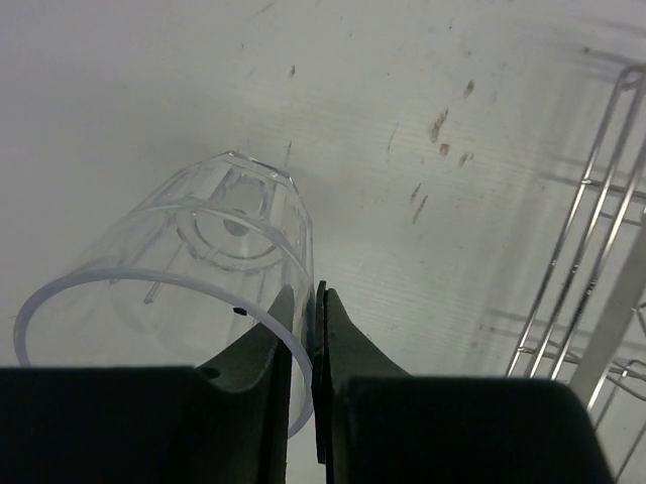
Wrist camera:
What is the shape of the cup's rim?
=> Round.
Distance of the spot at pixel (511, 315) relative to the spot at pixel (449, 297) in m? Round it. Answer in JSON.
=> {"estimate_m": 0.05}
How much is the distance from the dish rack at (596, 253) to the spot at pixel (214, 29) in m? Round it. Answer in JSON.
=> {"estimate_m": 0.28}
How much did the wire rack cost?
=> The price of the wire rack cannot be determined from the photo.
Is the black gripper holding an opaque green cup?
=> The cup at the gripper is not opaque green but clear and transparent.
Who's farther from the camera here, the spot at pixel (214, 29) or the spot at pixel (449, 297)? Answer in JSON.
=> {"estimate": "spot at pixel (449, 297)"}
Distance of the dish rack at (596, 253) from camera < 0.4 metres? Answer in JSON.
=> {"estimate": true}
